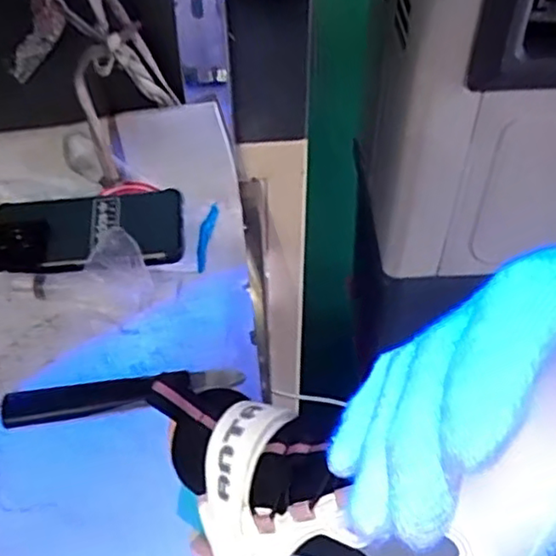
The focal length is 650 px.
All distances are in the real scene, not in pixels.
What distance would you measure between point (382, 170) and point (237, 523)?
2.071 ft

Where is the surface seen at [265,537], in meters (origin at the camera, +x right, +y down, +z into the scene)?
(-0.006, 0.109, 0.257)

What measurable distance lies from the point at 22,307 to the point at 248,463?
31.5cm

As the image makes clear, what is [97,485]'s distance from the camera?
0.404 metres

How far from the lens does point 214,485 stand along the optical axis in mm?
273

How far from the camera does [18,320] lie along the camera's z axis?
50.4 centimetres

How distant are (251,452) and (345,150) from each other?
0.588 m

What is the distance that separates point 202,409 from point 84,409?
0.188 meters

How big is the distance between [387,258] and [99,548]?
1.964 ft

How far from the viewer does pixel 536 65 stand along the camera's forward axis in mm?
693

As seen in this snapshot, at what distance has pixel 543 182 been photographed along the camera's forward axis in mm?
829

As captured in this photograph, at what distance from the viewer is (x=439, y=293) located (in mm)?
910

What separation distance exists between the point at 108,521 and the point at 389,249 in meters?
0.583

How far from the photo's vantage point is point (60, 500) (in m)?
0.398

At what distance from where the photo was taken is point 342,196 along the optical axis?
820 millimetres

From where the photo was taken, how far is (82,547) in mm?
375

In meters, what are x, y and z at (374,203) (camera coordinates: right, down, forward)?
(0.120, -0.088, 0.851)

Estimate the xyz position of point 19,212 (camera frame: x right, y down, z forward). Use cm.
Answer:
(-23.0, -5.4, 57.5)
